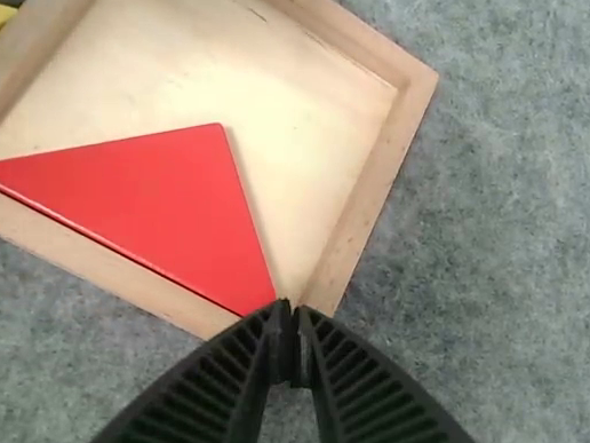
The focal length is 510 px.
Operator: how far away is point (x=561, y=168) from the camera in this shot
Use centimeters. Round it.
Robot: 21 centimeters
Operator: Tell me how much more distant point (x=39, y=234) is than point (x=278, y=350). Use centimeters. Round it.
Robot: 2 centimeters
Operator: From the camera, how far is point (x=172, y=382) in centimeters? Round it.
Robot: 10 centimeters
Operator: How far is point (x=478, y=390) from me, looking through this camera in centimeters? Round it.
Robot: 17 centimeters
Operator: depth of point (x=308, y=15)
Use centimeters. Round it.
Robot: 19 centimeters
